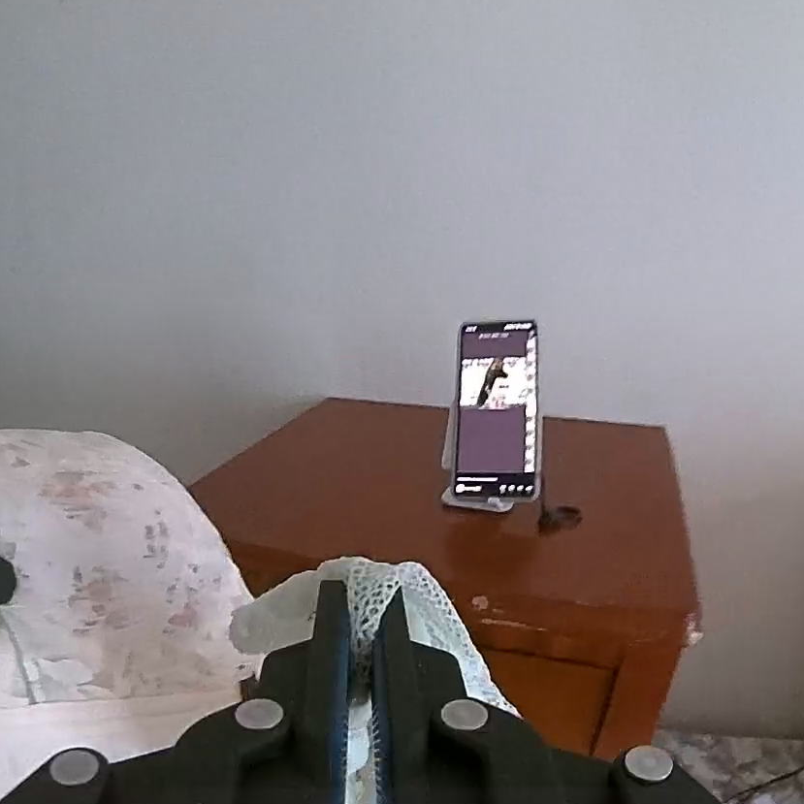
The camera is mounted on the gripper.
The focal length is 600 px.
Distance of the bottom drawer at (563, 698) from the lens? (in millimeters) Maybe 432 millimeters.
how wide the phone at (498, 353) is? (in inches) Best guess: 2.9 inches.
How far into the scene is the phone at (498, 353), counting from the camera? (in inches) It's roughly 20.5 inches from the lens.
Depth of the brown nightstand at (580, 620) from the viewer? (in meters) 0.381 meters or so.
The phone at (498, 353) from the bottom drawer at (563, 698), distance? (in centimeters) It comes to 30.5 centimeters.
